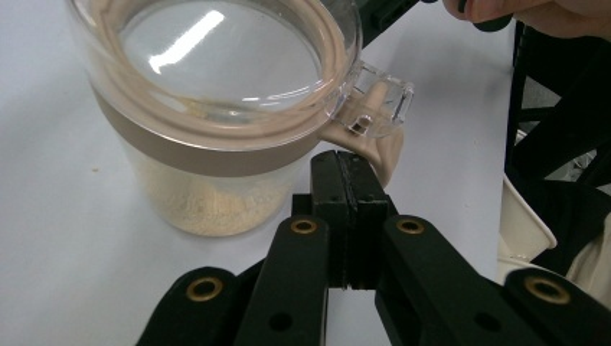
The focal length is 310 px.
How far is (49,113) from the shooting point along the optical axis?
16.2 centimetres

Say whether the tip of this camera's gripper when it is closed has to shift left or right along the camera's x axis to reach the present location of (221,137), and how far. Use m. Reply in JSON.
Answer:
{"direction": "left", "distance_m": 0.036}

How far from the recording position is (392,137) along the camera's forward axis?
0.113 meters

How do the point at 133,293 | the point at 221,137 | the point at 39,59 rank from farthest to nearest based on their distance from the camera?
1. the point at 39,59
2. the point at 133,293
3. the point at 221,137

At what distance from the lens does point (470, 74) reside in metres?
0.274

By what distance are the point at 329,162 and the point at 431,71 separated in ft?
0.652

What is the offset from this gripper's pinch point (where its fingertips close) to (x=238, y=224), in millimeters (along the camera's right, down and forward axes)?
(-43, 23, 41)

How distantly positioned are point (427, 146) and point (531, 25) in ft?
0.312

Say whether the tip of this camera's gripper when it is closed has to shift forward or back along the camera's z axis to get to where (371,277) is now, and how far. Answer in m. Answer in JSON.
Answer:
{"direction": "back", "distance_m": 0.026}

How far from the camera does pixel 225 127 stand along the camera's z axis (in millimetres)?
96

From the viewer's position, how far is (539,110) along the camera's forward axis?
1092 mm

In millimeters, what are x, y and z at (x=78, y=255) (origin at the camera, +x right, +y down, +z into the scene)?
(-102, 37, 139)

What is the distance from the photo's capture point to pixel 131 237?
0.486 ft

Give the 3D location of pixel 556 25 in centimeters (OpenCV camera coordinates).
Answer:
(14.8, -8.7, 18.3)

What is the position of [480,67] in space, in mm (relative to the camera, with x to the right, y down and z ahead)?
(159, -97, 282)

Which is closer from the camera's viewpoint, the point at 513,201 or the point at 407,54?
the point at 513,201

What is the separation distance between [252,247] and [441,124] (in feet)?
0.557

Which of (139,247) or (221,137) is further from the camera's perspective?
(139,247)

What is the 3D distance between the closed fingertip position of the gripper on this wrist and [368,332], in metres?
0.096

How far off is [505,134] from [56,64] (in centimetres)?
31.5

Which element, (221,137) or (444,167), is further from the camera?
(444,167)

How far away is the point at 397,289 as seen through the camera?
7.2 centimetres

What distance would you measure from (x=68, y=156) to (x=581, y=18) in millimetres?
286

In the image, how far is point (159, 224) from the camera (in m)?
0.154

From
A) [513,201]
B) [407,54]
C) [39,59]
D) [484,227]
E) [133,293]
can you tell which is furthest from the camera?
[407,54]

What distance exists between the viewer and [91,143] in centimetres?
16.1

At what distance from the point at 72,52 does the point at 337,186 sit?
7.30 inches
